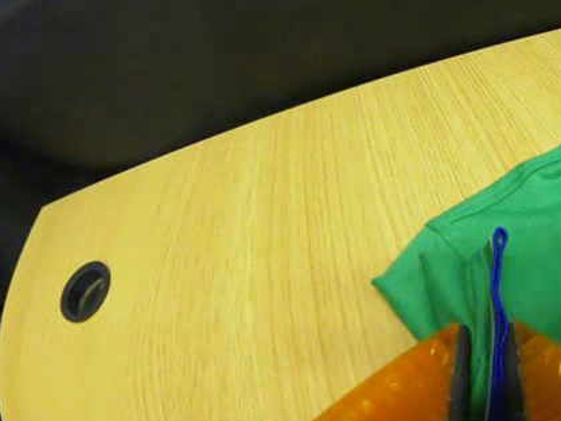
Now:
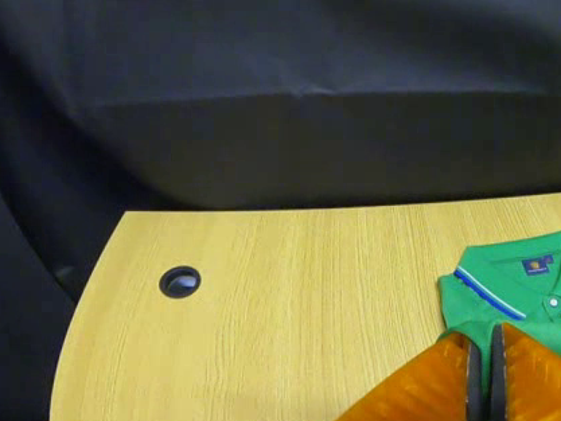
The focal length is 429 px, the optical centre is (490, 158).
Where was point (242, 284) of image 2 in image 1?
[170, 270]
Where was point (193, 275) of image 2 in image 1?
[102, 275]
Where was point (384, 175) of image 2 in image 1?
[389, 19]
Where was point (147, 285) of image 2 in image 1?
[49, 313]
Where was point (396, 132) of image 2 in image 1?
out of view
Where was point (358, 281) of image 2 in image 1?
[387, 208]
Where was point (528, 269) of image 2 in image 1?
out of view
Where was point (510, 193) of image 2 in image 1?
out of view
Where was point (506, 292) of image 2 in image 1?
out of view
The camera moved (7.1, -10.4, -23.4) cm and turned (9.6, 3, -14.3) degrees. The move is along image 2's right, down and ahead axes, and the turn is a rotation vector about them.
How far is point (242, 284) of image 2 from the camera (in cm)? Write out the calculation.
In image 1: (170, 270)
Lens distortion: too large to triangulate
Depth ≈ 39.1 cm
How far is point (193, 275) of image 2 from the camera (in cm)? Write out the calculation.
In image 1: (102, 275)
Lens distortion: too large to triangulate
Depth ≈ 38.3 cm
